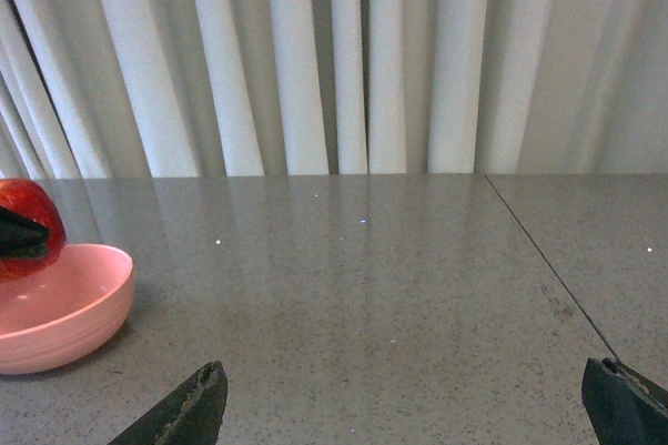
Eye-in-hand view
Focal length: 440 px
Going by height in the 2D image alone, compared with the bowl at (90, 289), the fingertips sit lower.
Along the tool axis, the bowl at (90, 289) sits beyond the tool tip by 25 centimetres.
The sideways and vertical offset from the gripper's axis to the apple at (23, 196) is 22 centimetres left and 3 centimetres down.
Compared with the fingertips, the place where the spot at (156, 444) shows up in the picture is lower.
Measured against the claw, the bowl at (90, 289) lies left.
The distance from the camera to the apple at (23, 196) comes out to 27 centimetres.
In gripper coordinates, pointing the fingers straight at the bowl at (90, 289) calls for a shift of 24 centimetres left and 14 centimetres down.
